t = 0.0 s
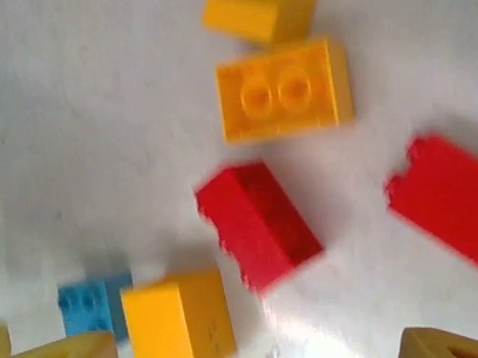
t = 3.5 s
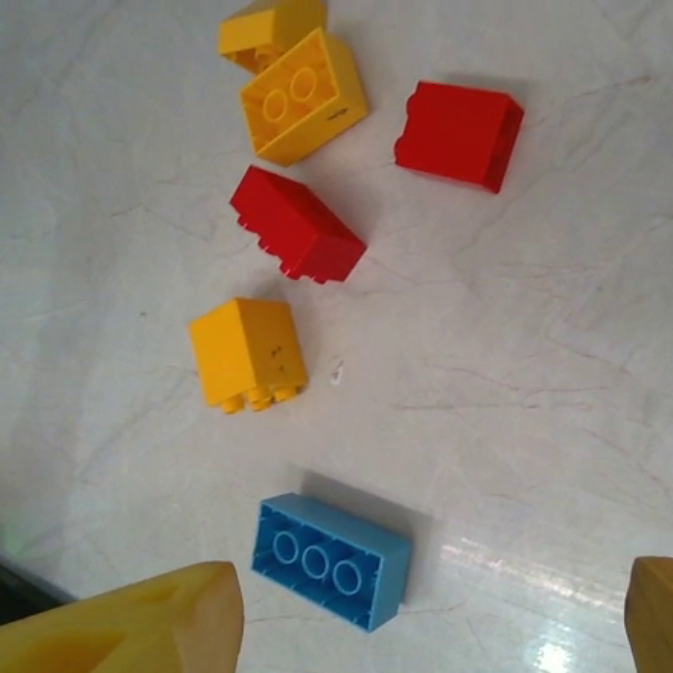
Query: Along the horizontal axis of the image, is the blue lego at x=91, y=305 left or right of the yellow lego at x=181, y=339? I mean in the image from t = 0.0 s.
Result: Left
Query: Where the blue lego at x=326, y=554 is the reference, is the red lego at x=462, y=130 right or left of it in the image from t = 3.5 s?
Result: Right
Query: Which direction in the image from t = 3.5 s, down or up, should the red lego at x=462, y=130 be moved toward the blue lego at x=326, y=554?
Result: Down
